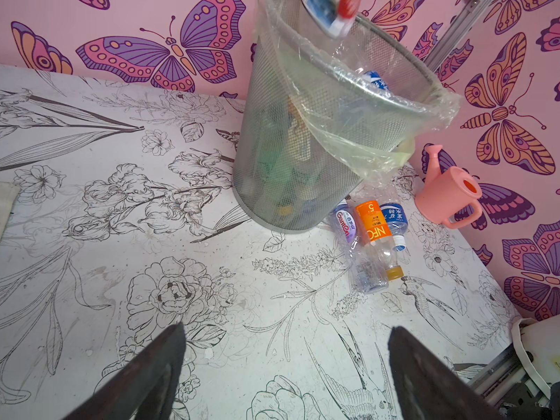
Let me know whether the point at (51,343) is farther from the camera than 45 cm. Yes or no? No
